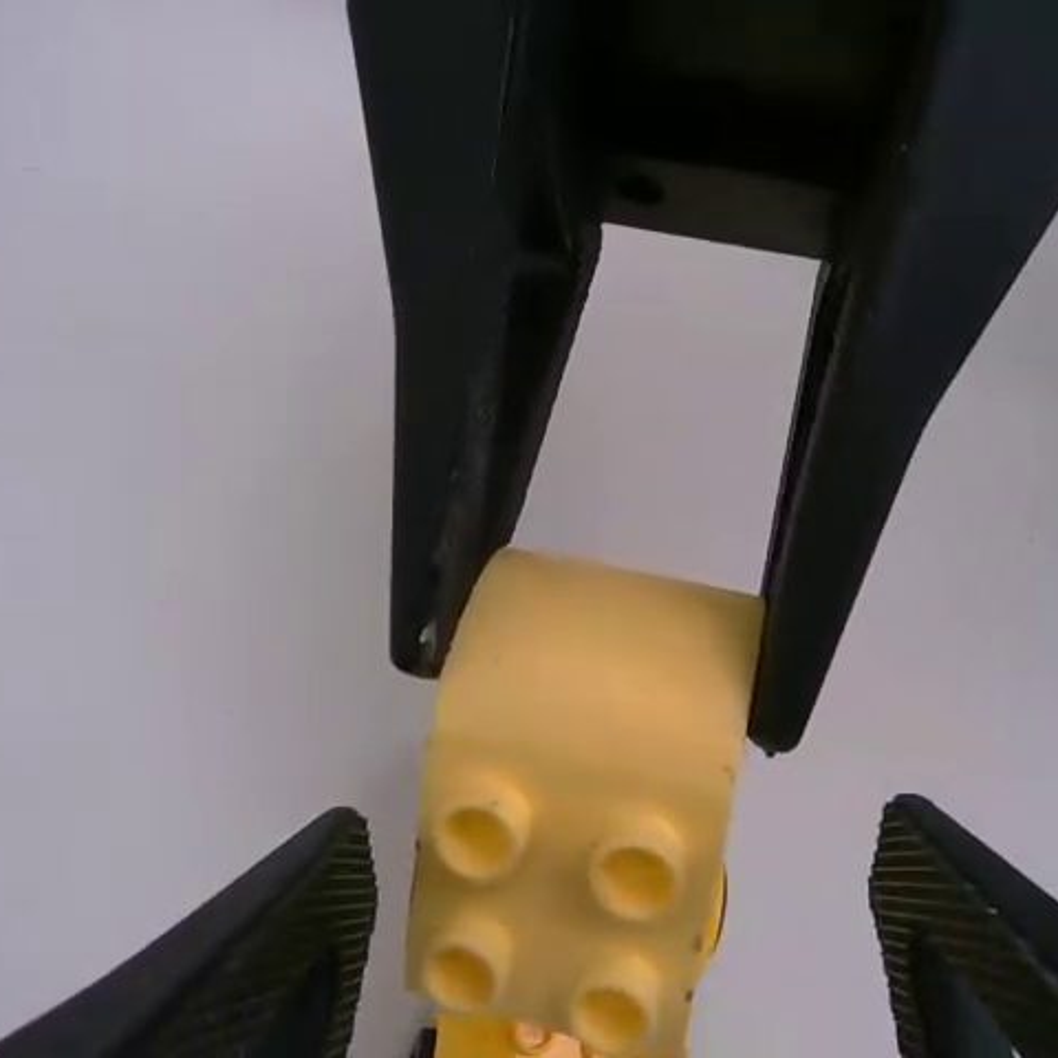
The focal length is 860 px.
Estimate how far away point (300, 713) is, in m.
0.214
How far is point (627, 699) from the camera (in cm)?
8.3
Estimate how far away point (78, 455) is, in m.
0.231
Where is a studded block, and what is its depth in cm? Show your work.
Position in the image: (583, 763)
Edge pixels: (422, 796), (726, 836)
Size in the image = sqrt((726 - 422)^2 + (836 - 796)^2) = 307 px
Actual size: about 3.0 cm
Distance from the camera = focal length * actual size / size in the image = 860 * 3.0 / 307 = 8.4 cm
